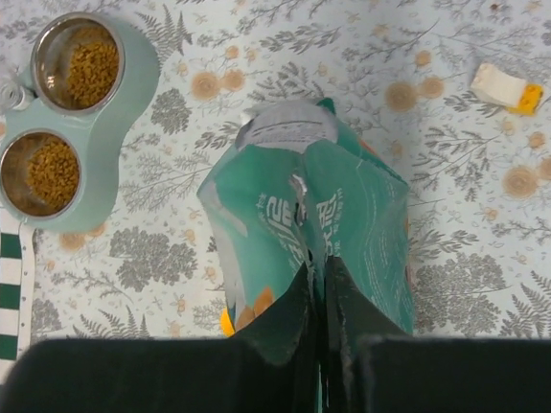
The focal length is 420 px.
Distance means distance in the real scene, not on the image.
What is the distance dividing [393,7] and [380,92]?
11.1 cm

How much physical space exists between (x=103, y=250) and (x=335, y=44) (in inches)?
16.89

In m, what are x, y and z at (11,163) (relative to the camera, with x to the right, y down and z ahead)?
(-0.351, -0.058, 0.602)

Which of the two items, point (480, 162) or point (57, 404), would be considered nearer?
point (57, 404)

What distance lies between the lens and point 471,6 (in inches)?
19.49

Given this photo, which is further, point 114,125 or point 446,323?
point 114,125

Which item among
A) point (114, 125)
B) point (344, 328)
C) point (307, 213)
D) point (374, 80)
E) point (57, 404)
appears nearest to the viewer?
point (57, 404)

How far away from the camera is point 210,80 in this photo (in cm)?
58.0

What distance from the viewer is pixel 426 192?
1.660 ft

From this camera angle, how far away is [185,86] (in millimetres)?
589

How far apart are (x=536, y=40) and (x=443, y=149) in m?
0.174

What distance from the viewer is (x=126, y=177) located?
0.609m

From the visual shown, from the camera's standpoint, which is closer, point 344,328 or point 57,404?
point 57,404

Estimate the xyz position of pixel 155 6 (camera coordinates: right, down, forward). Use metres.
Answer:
(-0.164, -0.279, 0.602)

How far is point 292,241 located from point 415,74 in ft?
1.426

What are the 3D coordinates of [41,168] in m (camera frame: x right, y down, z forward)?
(-0.317, -0.052, 0.608)

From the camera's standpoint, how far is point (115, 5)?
24.31 inches

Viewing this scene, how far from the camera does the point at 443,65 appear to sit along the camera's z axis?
0.503 m

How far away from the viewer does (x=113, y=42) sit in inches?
23.33

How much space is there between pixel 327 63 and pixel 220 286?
0.328m

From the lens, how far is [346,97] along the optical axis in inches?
20.98

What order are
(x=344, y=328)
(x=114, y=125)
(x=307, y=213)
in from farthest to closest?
1. (x=114, y=125)
2. (x=307, y=213)
3. (x=344, y=328)

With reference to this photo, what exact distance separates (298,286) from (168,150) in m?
0.517
